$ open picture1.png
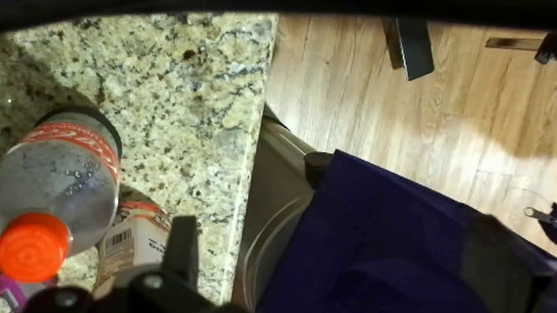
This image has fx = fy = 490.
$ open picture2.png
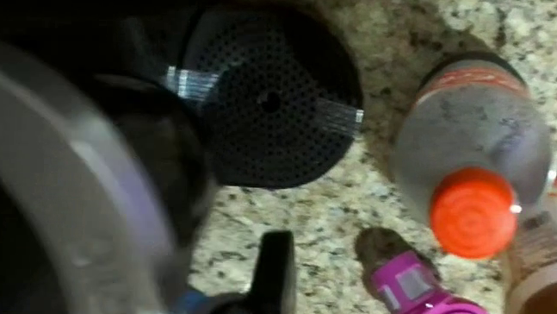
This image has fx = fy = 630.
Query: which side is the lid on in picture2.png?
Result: right
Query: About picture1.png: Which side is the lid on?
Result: left
